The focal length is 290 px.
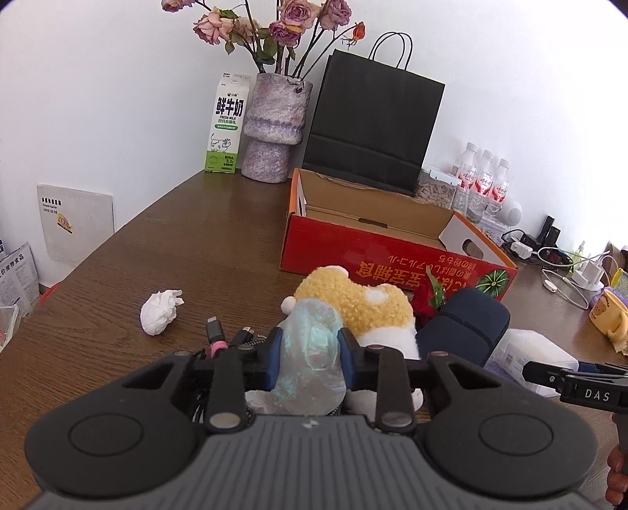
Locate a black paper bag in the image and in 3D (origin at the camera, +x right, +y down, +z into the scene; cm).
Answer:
(373,129), at (12.8, -27.9, 55.9)

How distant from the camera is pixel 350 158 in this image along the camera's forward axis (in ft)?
1.931

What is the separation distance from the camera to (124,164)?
697mm

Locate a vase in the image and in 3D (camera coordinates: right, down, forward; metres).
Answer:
[275, 129], at (-0.074, -0.273, 0.553)

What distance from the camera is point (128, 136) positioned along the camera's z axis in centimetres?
65.6

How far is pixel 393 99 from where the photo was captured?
52.8 cm

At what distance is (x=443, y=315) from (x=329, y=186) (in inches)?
12.59

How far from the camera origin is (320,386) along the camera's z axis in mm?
128

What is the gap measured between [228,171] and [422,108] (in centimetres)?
45.0

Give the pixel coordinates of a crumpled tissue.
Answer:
(159, 316)

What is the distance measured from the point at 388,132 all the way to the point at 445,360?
575mm

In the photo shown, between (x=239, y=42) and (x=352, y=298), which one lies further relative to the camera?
(x=239, y=42)

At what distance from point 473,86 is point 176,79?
2.526 ft

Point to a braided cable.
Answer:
(214, 333)

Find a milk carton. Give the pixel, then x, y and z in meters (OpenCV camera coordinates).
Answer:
(225, 126), at (-0.188, -0.298, 0.571)

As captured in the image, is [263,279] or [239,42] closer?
[263,279]

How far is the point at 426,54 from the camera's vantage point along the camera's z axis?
54.9 cm

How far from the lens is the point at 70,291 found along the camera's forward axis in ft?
0.699

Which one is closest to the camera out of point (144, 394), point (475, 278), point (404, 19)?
point (144, 394)

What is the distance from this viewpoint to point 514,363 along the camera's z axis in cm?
21.7

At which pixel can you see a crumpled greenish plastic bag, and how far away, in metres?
(309, 352), 0.130 metres

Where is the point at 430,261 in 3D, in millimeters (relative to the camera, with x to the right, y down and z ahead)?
(138, -1, 322)

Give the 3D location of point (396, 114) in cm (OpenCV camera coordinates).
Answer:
(17.8, -31.1, 54.0)
